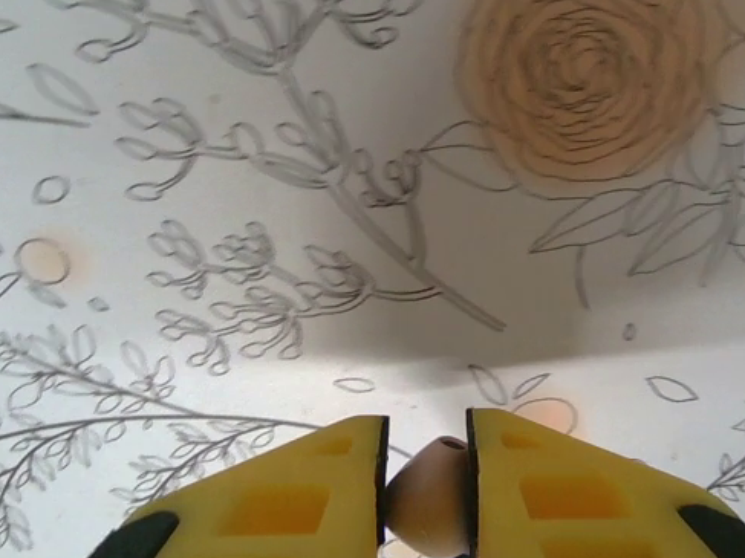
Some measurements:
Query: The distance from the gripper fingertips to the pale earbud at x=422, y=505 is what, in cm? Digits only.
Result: 0.9
